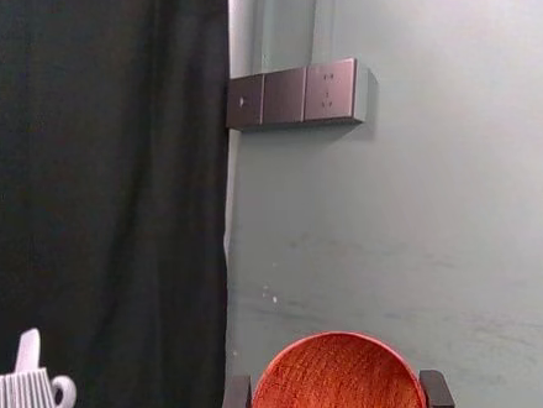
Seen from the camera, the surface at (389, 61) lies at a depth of 70.7 centimeters.
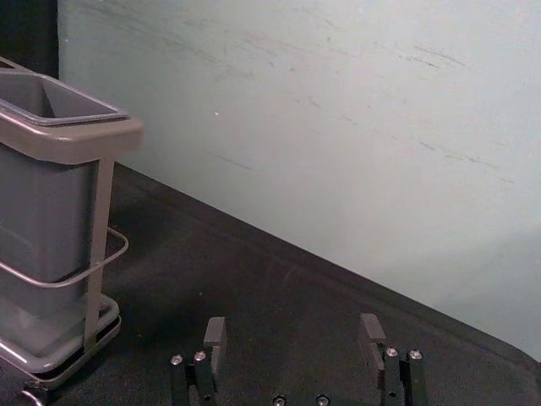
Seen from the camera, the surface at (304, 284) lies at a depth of 36.7 centimeters.
